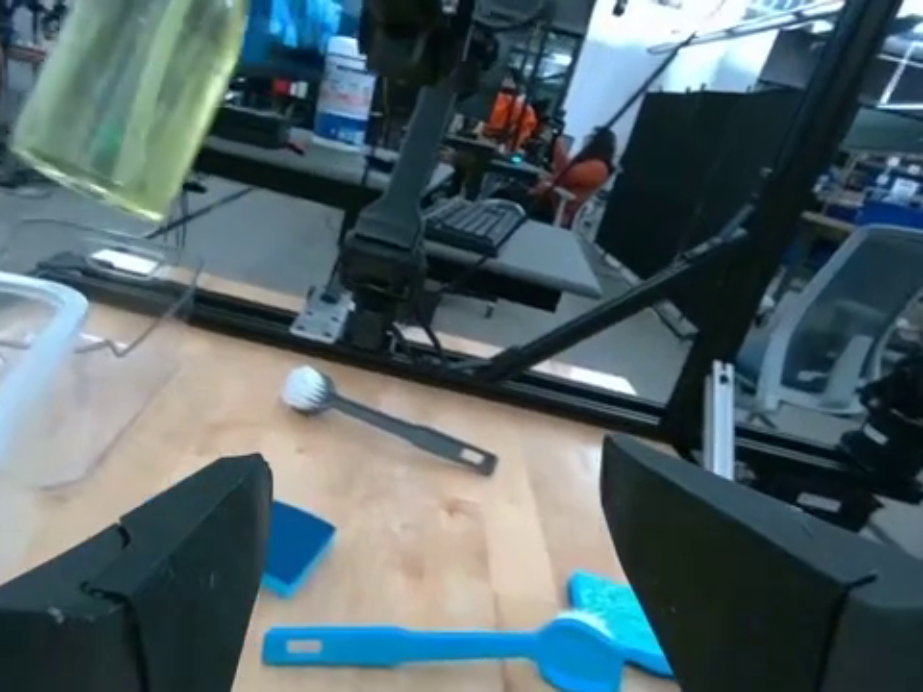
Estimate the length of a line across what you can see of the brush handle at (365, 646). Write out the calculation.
Actual size ≈ 15.2 cm
Edge pixels: (264, 646), (537, 646)
Size in the image = 537 − 264 = 273 px
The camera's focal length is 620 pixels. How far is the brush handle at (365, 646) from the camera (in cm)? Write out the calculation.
Depth = focal length × actual size / size in the image = 620 × 15.2 / 273 = 34.5 cm
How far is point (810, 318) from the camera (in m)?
2.17
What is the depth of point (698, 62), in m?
4.87
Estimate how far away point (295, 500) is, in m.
0.45
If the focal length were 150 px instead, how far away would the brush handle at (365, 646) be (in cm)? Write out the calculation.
Depth = focal length × actual size / size in the image = 150 × 15.2 / 273 = 8.4 cm
